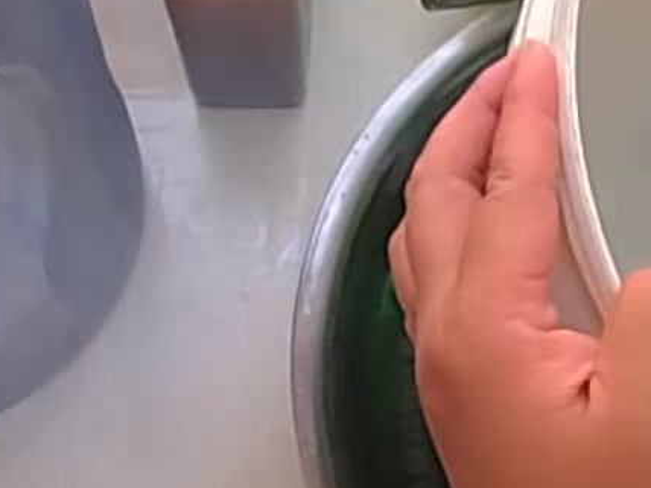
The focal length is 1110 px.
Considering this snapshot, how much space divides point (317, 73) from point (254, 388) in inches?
8.05

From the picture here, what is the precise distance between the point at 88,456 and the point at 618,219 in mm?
326

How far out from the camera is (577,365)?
9.85 inches

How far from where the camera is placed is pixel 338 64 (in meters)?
0.708

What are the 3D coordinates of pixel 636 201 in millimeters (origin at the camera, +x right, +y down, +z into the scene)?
(182, -25, 651)

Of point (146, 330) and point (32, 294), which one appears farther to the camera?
point (146, 330)

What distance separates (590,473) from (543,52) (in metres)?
0.108

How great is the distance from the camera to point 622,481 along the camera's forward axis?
236mm

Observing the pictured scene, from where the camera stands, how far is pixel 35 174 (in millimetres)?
454

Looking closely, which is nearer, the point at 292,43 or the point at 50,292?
the point at 50,292

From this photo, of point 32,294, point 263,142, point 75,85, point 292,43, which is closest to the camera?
point 75,85

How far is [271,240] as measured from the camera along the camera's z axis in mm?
668

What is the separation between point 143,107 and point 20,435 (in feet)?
0.701

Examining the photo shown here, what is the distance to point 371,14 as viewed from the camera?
0.718 metres

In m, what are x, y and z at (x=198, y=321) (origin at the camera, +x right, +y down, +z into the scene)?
(-0.072, 0.043, 0.638)

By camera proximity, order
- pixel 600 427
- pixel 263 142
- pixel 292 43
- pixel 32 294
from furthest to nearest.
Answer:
pixel 263 142 > pixel 292 43 > pixel 32 294 > pixel 600 427

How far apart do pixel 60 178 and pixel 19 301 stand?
6.5 centimetres

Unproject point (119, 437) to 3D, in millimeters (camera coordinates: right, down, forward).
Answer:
(-111, 102, 616)

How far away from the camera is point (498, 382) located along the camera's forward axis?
0.808 ft

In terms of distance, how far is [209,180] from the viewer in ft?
2.228

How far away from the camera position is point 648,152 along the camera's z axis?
2.093 feet

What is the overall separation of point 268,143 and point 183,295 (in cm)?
11.2

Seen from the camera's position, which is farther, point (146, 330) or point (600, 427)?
point (146, 330)
